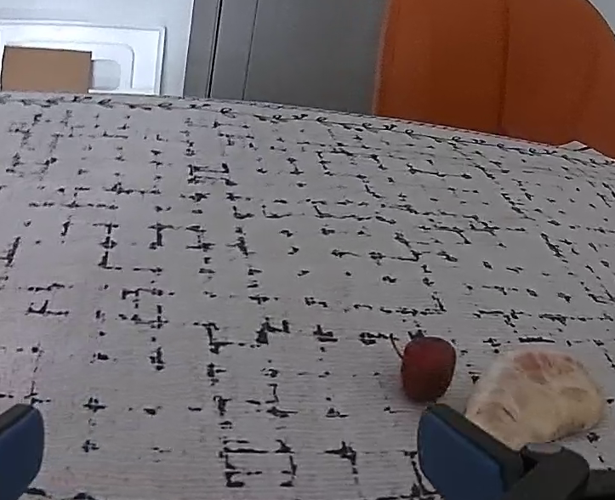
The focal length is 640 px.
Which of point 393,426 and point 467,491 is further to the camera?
point 393,426

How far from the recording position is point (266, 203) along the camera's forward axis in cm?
35.9

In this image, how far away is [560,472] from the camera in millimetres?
89

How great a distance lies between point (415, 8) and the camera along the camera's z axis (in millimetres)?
725

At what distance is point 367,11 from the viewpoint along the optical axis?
167.6cm

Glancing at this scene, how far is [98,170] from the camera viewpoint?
14.07 inches

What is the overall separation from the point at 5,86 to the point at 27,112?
1.268m

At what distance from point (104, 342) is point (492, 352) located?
0.170 m

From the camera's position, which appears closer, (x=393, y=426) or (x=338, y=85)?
(x=393, y=426)

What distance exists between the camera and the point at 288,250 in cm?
31.6

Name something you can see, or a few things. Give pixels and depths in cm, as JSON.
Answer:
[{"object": "orange chair", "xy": [509, 60], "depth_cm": 84.5}, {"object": "patterned tablecloth", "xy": [156, 239], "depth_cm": 30.3}]

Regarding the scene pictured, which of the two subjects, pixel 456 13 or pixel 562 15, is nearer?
pixel 456 13

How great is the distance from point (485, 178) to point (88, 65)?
1359mm

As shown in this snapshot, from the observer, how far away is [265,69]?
1.699 m

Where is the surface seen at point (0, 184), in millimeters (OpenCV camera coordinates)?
(-170, -37, 324)

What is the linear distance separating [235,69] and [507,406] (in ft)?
5.175

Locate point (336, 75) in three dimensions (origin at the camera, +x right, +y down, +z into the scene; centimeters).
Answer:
(8.8, -49.3, 175.5)

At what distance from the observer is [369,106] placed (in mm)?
1821
